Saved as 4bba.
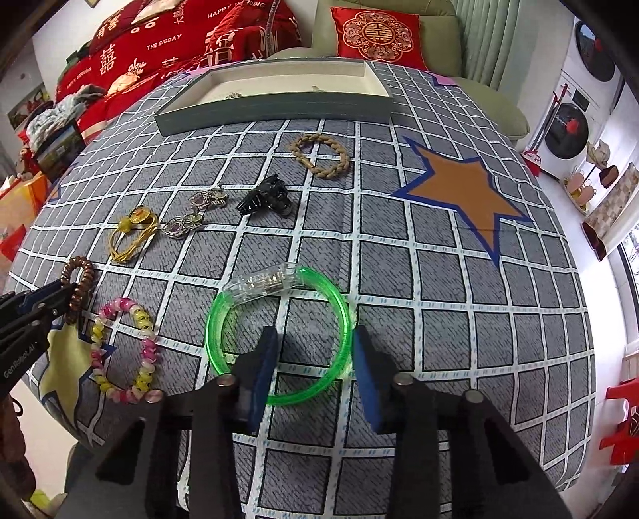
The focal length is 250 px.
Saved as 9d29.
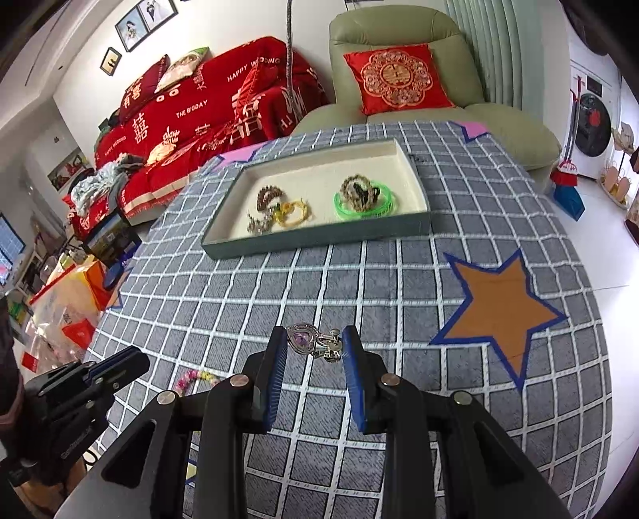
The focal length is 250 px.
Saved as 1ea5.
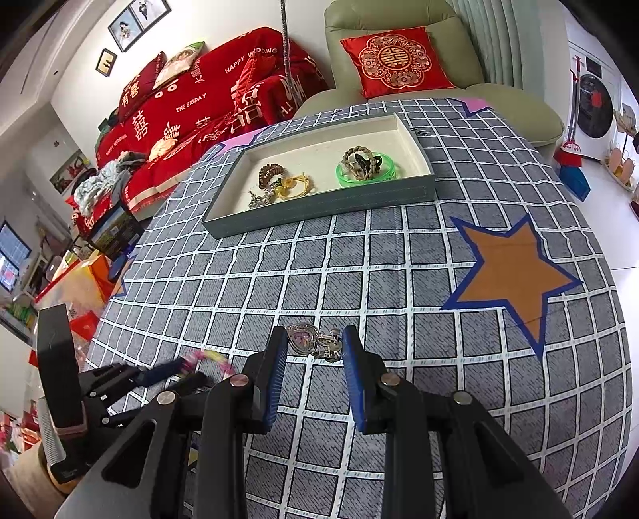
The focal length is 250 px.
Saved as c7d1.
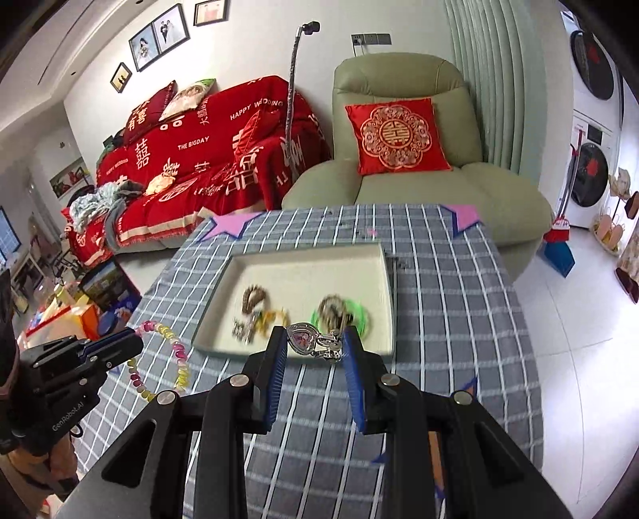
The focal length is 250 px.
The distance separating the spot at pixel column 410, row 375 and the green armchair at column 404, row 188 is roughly 702 mm.
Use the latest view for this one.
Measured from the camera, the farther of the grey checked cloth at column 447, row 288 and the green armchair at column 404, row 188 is the green armchair.
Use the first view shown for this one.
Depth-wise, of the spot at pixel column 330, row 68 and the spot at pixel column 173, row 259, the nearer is the spot at pixel column 173, row 259.
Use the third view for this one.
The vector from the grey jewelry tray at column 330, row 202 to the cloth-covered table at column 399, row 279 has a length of 111 mm.
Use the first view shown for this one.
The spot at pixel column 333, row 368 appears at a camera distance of 113 mm.
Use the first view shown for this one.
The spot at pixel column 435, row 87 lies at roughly 340 mm from the camera.
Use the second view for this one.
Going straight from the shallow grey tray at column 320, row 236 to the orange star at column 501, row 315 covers 204 mm.
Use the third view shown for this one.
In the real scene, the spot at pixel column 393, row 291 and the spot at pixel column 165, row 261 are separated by 331 mm, point to point.
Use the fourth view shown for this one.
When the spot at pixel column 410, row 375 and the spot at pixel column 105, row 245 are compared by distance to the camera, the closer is the spot at pixel column 410, row 375.
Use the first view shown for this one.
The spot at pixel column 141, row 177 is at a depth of 196 mm.
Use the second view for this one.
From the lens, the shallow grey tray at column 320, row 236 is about 267 mm away.
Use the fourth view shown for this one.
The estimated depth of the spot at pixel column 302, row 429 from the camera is 243 mm.
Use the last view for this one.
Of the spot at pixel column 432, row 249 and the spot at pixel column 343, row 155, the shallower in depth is the spot at pixel column 432, row 249.
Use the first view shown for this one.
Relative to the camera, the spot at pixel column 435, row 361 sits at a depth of 116 mm.
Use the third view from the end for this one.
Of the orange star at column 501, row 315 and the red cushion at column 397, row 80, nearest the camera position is the orange star.
